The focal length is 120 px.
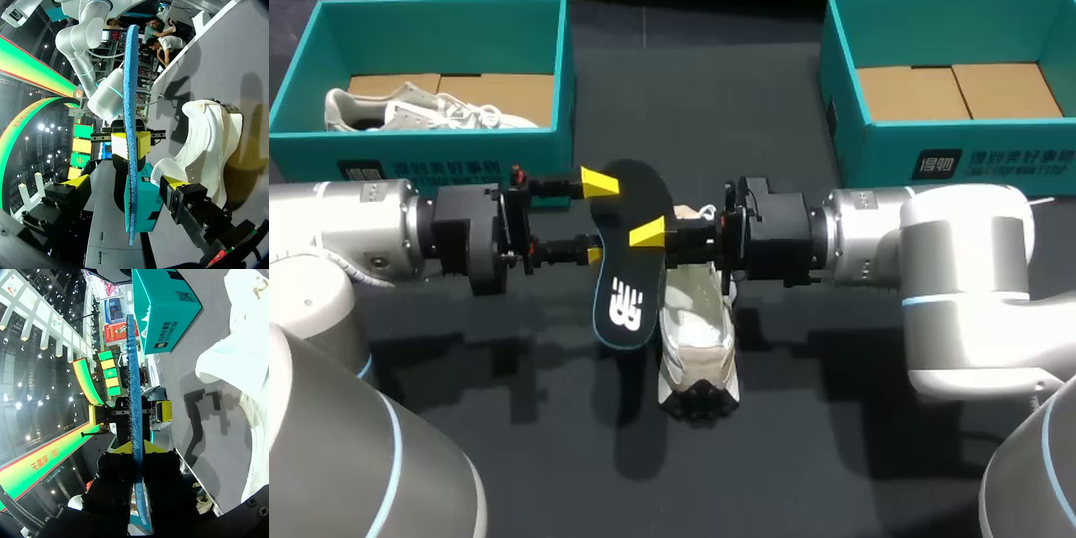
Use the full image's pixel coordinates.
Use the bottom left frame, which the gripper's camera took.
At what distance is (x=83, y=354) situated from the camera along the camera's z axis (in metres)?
7.400

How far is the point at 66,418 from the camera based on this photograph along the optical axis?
5.942 metres

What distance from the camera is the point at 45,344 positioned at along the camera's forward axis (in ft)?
13.551

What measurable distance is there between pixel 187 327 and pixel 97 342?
908.3 cm

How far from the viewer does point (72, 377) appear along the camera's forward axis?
6658 millimetres

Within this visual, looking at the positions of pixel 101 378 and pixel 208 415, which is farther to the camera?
pixel 101 378

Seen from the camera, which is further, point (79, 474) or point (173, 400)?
point (79, 474)

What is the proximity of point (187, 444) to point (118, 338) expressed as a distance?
7611 mm

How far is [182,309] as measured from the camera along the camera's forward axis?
209 mm

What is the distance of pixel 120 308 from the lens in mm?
5994

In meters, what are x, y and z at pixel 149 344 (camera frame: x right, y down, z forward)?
(0.060, -0.233, 0.426)

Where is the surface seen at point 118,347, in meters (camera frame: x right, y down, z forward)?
(-1.075, -3.645, 7.160)

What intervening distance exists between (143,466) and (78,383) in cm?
799.7

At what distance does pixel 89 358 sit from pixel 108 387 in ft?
8.546

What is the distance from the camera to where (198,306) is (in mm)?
189

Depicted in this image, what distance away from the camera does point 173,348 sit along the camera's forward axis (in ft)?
1.638
